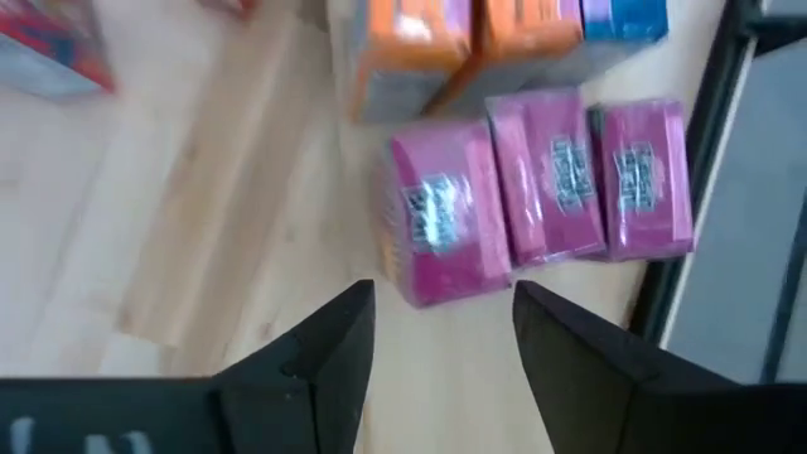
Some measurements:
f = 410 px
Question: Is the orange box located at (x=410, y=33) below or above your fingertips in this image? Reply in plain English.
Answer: In the image, the orange box located at (x=410, y=33) is above the fingertips.

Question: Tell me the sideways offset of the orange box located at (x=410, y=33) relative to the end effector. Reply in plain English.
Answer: To line the gripper up with the orange box located at (x=410, y=33), it needs to move 0.9cm left.

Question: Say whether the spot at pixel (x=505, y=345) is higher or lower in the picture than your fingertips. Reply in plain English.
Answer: The spot at pixel (x=505, y=345) is lower in the picture.

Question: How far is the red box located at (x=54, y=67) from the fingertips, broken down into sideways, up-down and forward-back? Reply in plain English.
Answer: Expressed in the hand's own frame, the displacement to the red box located at (x=54, y=67) is 20.9cm left, 6.1cm up and 15.0cm forward.

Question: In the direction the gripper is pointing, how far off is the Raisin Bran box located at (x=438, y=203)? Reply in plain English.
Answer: Only counting the approach direction, the Raisin Bran box located at (x=438, y=203) is forward of the fingertip plane by 6.1cm.

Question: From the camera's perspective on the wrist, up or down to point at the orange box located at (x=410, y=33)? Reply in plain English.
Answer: To point straight at the orange box located at (x=410, y=33), the robot's hand shifts in its camera picture up.

